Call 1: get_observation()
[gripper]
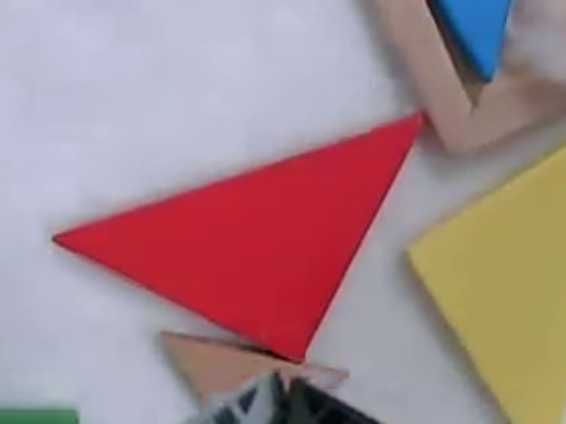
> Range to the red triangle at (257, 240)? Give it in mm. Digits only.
232
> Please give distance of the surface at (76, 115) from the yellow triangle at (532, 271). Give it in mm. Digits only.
121
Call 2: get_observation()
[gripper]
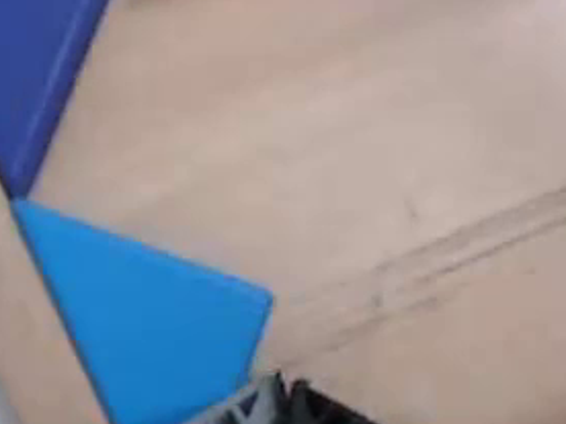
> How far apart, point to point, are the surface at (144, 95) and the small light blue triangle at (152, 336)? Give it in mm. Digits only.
32
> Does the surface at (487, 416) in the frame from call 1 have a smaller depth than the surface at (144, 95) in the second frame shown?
No.
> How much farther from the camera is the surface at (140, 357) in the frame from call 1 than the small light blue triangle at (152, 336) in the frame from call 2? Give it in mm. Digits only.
124
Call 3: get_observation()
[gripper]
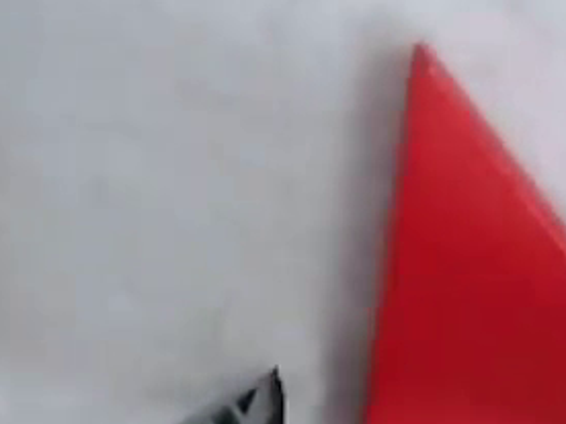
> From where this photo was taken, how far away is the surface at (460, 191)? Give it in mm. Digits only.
104
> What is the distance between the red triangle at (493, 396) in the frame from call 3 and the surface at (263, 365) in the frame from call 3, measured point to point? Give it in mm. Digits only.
30
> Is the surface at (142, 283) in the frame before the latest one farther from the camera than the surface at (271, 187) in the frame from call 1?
No.
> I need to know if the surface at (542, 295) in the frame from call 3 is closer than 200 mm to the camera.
Yes.
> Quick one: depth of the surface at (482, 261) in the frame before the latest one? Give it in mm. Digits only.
128
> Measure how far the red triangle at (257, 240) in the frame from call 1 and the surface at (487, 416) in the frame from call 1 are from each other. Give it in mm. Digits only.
77
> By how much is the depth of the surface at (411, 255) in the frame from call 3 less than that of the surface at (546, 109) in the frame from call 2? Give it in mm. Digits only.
23
